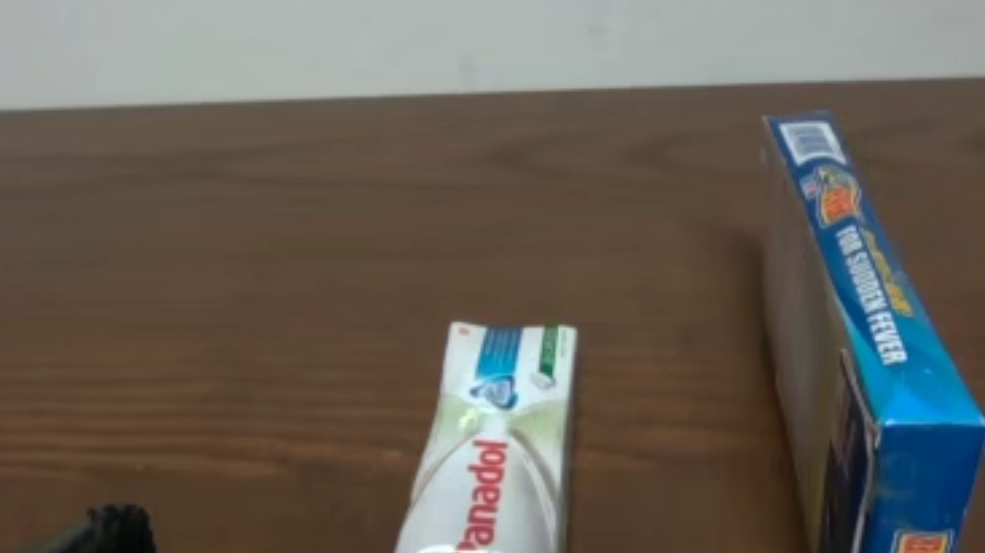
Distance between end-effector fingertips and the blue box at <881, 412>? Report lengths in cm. Approx. 12.8 cm.
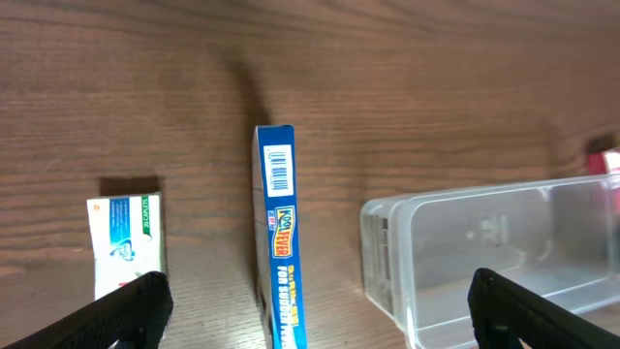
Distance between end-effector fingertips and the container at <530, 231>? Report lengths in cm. Approx. 44.2 cm.
